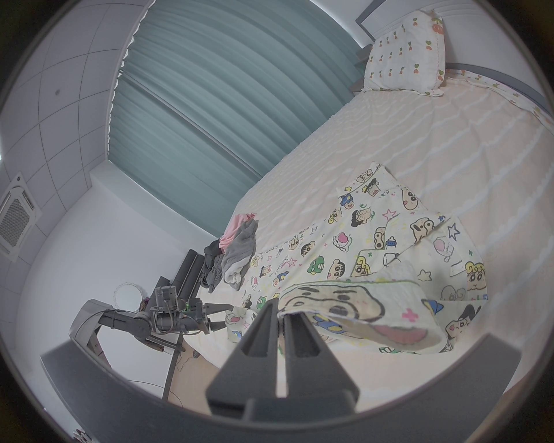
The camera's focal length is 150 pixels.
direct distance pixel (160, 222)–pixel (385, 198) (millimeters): 2911
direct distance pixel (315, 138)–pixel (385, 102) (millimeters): 508
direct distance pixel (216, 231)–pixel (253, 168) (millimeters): 1505
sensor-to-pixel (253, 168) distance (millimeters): 1696
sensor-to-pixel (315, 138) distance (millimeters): 921
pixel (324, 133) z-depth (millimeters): 838
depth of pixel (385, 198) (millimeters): 259
